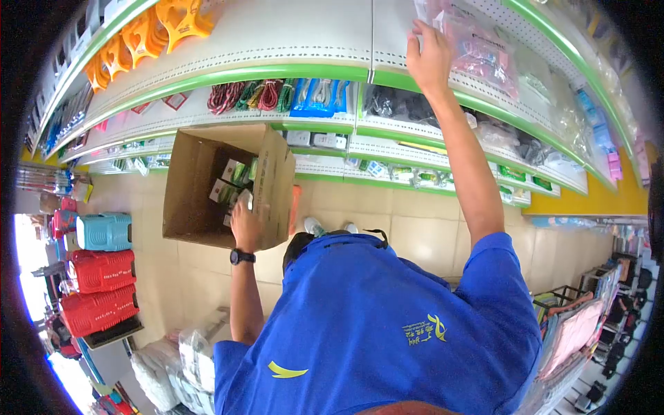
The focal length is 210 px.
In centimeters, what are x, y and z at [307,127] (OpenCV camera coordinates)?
(-11.4, -29.1, 68.1)

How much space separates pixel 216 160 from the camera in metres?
0.900

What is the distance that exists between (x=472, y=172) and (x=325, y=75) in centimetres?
41.7

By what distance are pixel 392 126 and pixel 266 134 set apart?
16.78 inches

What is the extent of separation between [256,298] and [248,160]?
2.440 ft

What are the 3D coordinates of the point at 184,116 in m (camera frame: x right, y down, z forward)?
(-0.680, -0.417, 0.670)

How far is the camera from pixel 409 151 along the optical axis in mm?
1042

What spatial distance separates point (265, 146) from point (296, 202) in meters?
1.004

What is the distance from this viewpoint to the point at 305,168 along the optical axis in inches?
57.46

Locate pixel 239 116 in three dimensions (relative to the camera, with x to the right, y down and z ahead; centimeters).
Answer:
(-37.4, -35.4, 66.3)

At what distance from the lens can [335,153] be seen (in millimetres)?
1026

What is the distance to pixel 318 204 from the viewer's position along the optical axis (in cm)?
168.6

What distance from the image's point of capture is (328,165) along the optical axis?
4.788ft

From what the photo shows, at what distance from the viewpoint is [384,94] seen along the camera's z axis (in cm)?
60.2

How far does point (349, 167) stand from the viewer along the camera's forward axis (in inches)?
57.56

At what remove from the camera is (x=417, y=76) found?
0.280 m

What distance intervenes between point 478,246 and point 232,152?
1.056 meters
